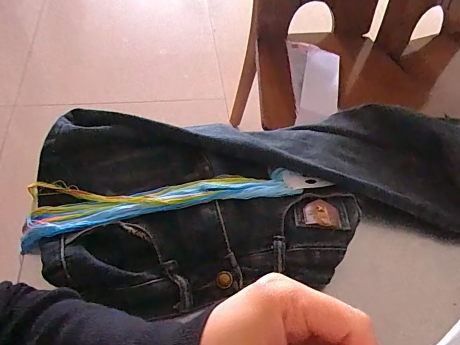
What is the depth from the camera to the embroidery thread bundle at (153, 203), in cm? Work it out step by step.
Edge pixels: (20, 248), (330, 182)
Physical size parallel to the image plane ≈ 36.7 cm
Apparent size = √((330 - 20)² + (248 - 182)²) = 317 px
Focal length ≈ 370 px
Depth = focal length × physical size / apparent size = 370 × 36.7 / 317 = 42.8 cm
